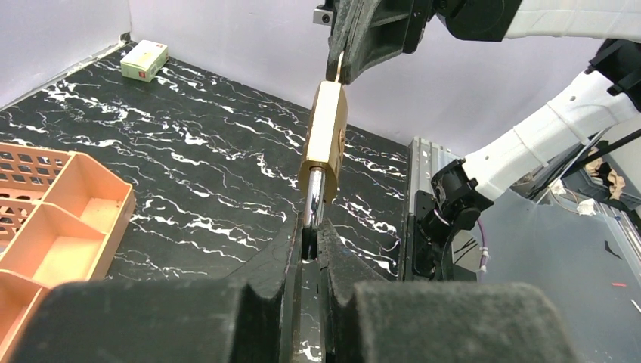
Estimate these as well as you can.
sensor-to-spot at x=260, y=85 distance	77.9 centimetres.
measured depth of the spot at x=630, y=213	222.5 centimetres.
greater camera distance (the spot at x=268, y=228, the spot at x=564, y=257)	The spot at x=564, y=257.
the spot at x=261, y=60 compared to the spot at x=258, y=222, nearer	The spot at x=258, y=222.
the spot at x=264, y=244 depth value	49.2 centimetres.
